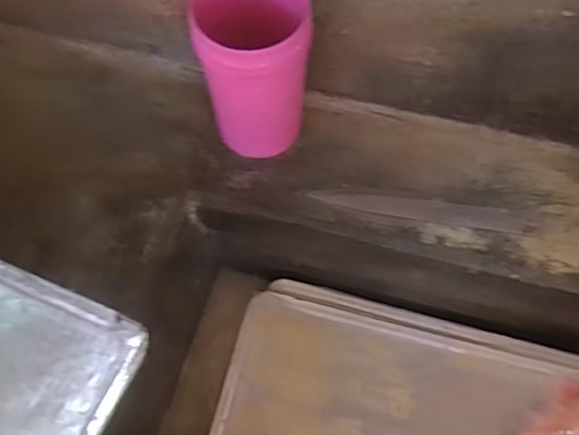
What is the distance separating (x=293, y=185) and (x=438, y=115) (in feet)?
0.49

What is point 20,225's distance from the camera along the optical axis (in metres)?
0.49

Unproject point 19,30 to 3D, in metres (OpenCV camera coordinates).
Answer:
(-0.281, -0.193, 0.590)

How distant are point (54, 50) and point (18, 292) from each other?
0.30 m

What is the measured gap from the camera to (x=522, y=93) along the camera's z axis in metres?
0.47

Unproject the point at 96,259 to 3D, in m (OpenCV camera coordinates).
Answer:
(-0.168, 0.037, 0.479)

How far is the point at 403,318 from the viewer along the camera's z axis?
556 millimetres

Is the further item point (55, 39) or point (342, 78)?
point (55, 39)

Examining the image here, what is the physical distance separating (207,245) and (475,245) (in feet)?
0.84

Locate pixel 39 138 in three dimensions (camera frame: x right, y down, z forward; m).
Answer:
(-0.239, -0.074, 0.534)

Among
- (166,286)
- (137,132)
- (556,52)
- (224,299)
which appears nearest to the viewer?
(556,52)

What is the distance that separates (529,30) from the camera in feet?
1.38

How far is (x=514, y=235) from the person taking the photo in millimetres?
475

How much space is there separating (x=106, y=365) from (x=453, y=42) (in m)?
0.36

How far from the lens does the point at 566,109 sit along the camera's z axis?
0.47m

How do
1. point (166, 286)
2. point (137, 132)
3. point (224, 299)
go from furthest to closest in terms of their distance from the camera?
point (224, 299) > point (137, 132) > point (166, 286)

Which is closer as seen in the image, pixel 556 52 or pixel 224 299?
pixel 556 52

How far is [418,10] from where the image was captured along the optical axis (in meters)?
0.43

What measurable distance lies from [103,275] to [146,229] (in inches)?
2.13

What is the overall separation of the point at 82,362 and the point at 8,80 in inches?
12.98

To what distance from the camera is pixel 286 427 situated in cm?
49.8

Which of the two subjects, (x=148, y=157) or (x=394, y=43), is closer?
(x=394, y=43)

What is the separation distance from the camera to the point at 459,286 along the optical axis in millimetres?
497
